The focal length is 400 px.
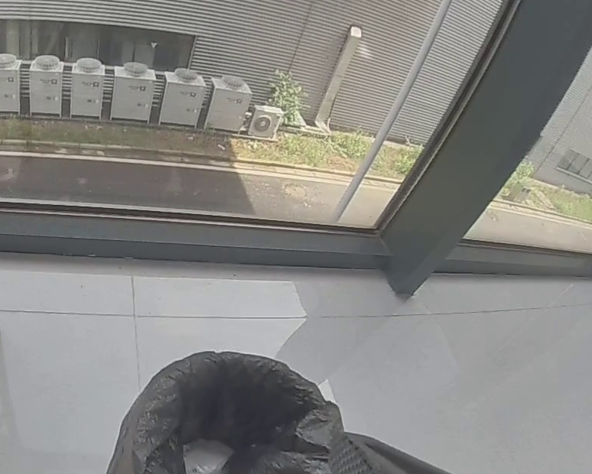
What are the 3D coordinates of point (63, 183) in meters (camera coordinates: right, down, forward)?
(-0.425, -0.107, 0.652)

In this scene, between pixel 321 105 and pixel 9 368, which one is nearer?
pixel 9 368

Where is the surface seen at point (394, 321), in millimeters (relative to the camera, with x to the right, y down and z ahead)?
(234, 191, 963)

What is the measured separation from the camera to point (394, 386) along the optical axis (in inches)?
32.53

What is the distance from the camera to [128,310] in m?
0.666

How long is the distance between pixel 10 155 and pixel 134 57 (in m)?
0.288

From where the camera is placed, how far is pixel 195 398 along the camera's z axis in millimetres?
386

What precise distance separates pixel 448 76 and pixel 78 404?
93.1cm

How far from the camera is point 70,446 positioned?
1.509ft

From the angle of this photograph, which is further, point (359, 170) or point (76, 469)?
point (359, 170)

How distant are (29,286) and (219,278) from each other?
1.253 feet

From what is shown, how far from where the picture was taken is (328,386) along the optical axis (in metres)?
0.756

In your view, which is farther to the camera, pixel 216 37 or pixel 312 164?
pixel 312 164

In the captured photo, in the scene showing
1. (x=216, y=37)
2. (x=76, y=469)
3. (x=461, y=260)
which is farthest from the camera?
(x=461, y=260)

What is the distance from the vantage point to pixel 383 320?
0.948 meters

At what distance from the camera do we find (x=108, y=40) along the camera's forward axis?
52.3cm

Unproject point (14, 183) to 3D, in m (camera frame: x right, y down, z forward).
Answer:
(-0.508, -0.108, 0.606)

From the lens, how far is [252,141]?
0.755 m

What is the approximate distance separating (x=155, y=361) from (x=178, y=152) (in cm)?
38.0

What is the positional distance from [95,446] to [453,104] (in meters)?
0.949

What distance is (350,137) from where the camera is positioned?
2.761 ft

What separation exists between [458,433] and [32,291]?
900 mm

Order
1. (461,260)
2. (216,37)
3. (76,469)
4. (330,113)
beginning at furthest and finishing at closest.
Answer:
(461,260) → (330,113) → (216,37) → (76,469)
